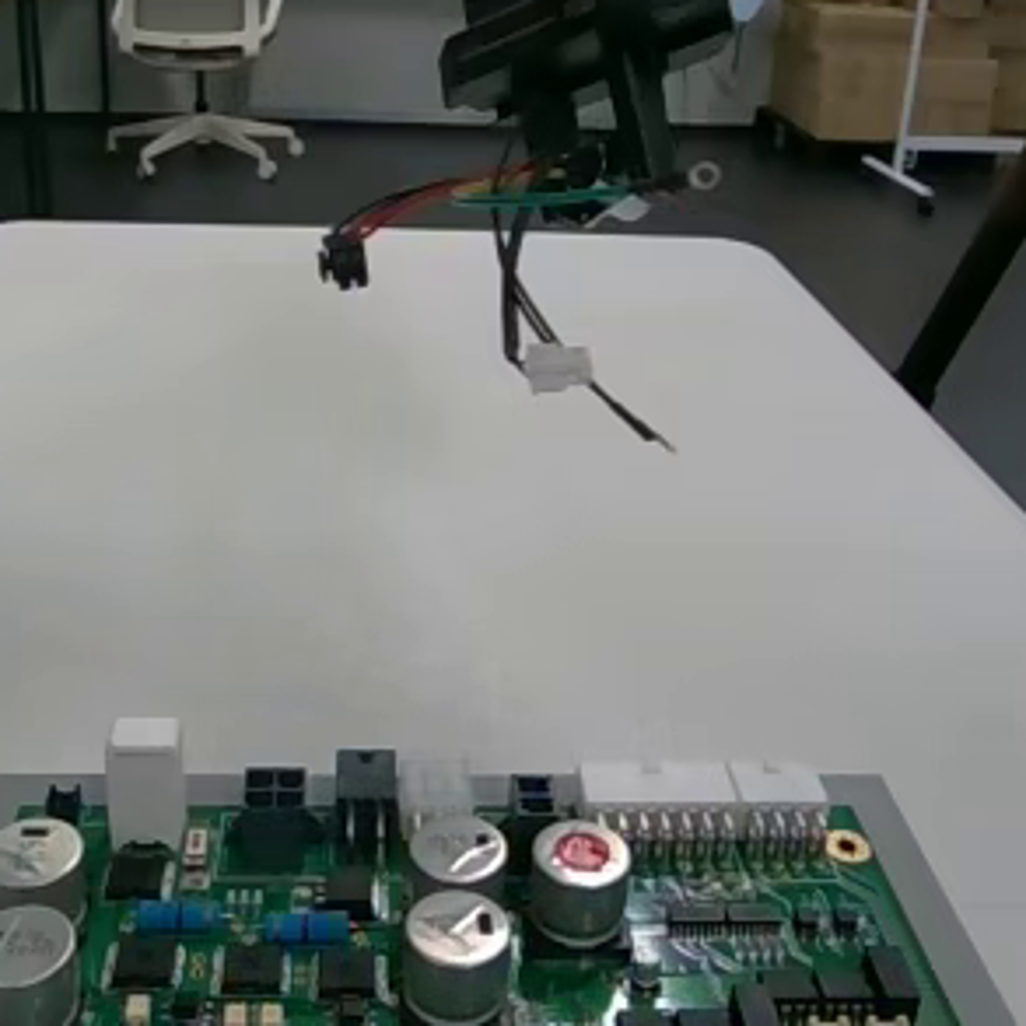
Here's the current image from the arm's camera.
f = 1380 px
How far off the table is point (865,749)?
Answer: 0.0 inches
